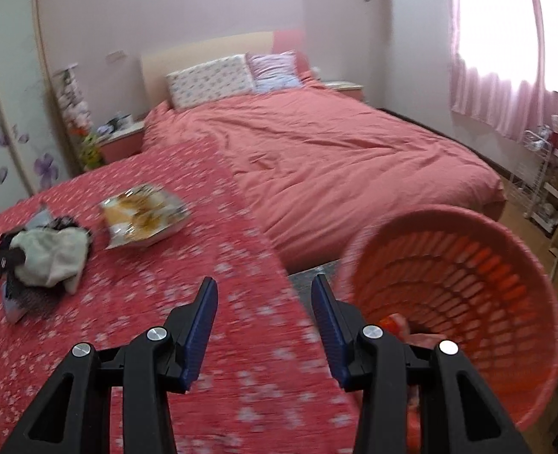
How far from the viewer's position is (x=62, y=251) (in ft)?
0.666

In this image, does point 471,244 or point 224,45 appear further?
point 224,45

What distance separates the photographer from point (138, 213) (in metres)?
0.274

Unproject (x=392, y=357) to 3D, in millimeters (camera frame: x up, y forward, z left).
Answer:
(-38, 66, -34)

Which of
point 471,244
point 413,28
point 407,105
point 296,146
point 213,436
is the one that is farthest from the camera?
point 407,105

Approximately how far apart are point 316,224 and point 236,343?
505mm

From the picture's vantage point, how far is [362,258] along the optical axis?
0.804 feet

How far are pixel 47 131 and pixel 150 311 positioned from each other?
223.2cm

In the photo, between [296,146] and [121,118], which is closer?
[296,146]

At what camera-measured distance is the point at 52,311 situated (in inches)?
7.31

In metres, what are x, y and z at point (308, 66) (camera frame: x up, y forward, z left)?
(1.482, 2.111, -0.291)

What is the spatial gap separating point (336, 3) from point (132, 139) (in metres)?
2.333

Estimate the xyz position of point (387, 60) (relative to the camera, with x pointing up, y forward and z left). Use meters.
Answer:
(1.890, 2.401, -1.277)

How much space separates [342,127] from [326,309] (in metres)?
1.271

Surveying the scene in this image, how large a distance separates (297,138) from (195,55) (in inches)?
54.83

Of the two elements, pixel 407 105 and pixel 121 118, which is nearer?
pixel 121 118

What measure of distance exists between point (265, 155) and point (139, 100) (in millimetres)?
1618

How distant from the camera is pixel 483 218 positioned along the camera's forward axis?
25.2cm

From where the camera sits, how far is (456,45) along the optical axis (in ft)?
4.899

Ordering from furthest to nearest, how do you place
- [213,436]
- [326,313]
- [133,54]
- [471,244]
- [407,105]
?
[407,105], [133,54], [471,244], [213,436], [326,313]

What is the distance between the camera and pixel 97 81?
1573 millimetres

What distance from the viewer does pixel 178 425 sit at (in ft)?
0.407

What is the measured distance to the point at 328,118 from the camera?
134.6cm
